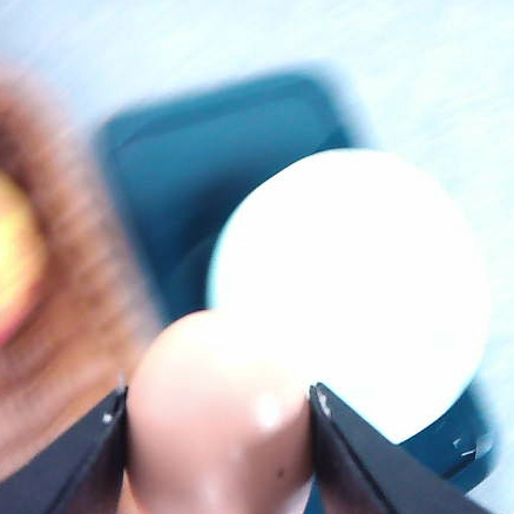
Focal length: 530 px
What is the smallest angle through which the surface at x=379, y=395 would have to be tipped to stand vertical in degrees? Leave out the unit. 47
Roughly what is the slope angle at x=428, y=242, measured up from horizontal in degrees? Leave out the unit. 58
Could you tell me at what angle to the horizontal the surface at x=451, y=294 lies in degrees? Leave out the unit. 58
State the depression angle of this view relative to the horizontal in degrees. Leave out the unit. 63
